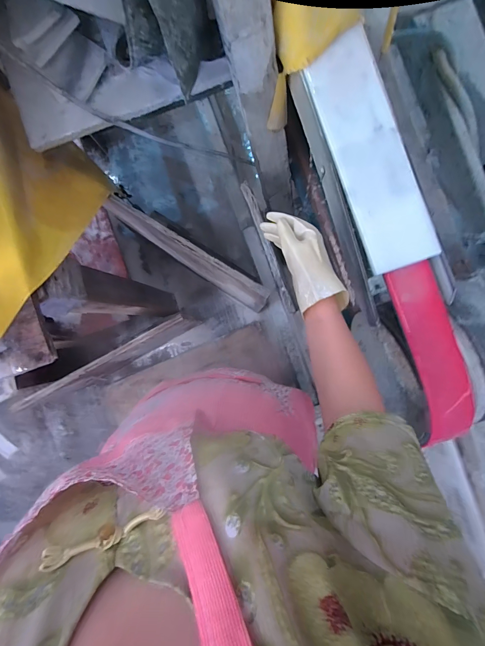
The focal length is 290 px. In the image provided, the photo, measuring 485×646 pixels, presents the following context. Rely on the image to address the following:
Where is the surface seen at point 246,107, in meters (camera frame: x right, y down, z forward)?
(0.006, -0.366, 0.498)

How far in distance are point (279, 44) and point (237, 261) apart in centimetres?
83.2

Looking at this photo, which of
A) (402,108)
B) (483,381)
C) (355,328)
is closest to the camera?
(483,381)

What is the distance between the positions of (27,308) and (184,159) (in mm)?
1054

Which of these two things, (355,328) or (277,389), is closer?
(277,389)

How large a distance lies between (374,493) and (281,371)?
99.2 centimetres

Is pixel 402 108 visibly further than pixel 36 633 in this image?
Yes

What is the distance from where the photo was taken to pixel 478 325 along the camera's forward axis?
465 millimetres

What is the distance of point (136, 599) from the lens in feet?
0.535

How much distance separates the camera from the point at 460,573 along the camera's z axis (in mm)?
156

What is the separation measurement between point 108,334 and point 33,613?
115.0cm

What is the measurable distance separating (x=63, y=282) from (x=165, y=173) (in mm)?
938

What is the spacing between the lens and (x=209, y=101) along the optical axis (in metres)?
0.990

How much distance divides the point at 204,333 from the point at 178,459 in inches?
40.25

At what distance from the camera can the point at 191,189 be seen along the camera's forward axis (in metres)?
1.259

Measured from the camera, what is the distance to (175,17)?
1.161 feet

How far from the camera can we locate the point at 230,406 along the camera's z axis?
369 millimetres

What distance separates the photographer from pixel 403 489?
0.688 feet

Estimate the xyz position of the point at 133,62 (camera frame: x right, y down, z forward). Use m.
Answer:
(-0.142, -0.340, 0.383)

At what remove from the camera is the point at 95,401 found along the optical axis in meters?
1.237

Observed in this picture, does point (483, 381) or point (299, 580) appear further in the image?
point (483, 381)

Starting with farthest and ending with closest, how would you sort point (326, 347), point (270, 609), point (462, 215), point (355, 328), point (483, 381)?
point (462, 215)
point (355, 328)
point (483, 381)
point (326, 347)
point (270, 609)

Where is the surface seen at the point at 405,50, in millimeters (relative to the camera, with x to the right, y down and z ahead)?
(595, -996, 1073)
